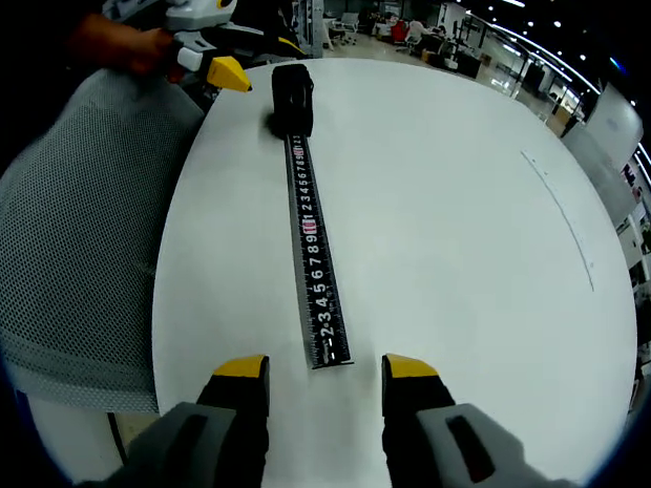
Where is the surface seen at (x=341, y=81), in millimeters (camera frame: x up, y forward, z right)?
(322, 352, 31)

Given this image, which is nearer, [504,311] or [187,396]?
[187,396]

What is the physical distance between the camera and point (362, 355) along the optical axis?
13.7 centimetres

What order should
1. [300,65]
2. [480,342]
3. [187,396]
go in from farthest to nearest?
1. [300,65]
2. [480,342]
3. [187,396]

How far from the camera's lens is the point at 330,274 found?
0.153m

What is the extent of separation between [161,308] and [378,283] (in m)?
0.184

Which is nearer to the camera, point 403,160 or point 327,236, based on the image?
point 327,236

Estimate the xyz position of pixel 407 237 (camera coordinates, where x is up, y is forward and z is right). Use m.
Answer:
(0.006, 0.181, 0.070)

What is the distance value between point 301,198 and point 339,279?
7.7cm

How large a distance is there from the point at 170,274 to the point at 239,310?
0.080m

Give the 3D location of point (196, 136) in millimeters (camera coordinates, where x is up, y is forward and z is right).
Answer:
(163, 265, -192)

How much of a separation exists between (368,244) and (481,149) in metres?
0.269

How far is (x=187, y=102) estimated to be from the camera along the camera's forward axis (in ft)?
0.886

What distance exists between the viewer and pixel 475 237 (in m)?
0.183

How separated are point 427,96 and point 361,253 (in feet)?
1.305

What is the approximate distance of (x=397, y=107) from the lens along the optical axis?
29.9 centimetres

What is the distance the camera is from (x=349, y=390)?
0.125 m

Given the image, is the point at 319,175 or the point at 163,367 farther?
the point at 319,175

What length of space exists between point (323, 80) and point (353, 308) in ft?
1.391

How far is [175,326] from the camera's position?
14.1 cm

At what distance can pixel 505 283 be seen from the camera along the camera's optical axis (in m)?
0.159

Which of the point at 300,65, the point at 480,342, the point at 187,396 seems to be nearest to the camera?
the point at 187,396

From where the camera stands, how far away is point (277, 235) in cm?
18.1
